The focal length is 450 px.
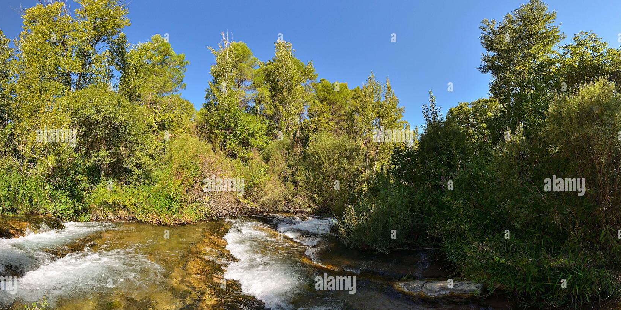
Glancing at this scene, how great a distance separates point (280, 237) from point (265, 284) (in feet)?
20.4

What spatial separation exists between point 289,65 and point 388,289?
99.3ft

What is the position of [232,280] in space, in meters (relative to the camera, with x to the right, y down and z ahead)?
(-1.92, 3.05, 10.53)

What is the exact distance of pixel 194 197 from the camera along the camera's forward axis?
21604 mm

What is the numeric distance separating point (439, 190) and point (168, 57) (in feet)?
99.9

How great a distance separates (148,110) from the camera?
23.7 m

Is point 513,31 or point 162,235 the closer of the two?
point 162,235

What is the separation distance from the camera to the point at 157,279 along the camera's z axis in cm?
994

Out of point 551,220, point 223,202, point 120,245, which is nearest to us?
point 551,220

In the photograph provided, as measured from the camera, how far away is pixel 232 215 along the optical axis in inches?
914

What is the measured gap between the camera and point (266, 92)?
39.4 m

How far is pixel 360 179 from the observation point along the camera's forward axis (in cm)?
2320

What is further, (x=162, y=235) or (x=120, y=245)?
(x=162, y=235)

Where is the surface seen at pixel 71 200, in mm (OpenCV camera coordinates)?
(-10549, 1971, 18160)

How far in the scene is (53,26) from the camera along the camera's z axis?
83.4ft

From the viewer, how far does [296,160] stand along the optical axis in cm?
3048

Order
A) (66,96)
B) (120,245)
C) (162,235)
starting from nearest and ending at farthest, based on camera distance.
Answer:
(120,245), (162,235), (66,96)

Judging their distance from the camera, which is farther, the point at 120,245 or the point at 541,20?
the point at 541,20

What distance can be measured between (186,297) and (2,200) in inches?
540

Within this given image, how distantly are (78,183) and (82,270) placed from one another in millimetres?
10132

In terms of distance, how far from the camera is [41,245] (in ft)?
39.3

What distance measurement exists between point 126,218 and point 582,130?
640 inches

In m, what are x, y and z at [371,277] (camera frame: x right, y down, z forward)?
(1.38, 2.99, 11.23)
